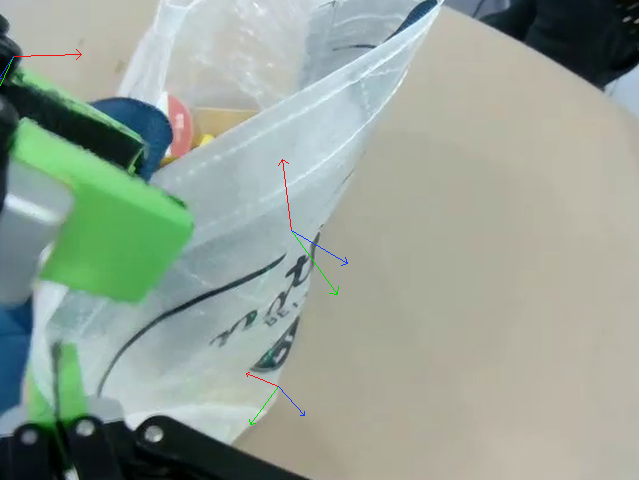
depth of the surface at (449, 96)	39 centimeters
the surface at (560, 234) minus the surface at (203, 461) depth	26 centimeters
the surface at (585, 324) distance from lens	33 centimeters
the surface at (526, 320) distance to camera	35 centimeters
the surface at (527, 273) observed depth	35 centimeters
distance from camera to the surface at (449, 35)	39 centimeters
